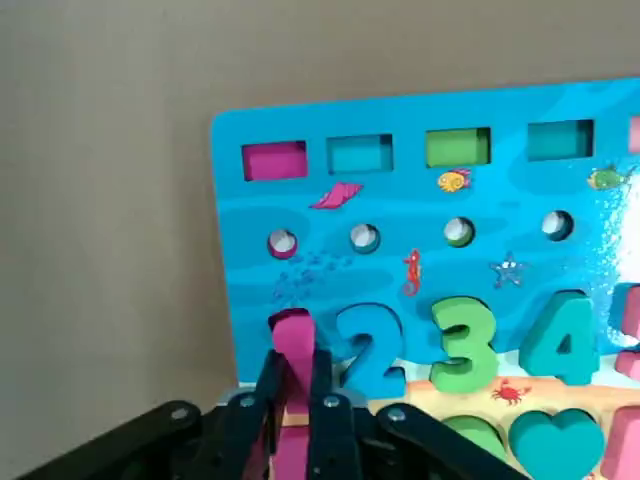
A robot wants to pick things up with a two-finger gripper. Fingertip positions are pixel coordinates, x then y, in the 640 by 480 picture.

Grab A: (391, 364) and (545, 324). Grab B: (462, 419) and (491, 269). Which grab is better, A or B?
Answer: B

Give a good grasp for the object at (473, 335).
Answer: [[456, 413], [470, 272]]

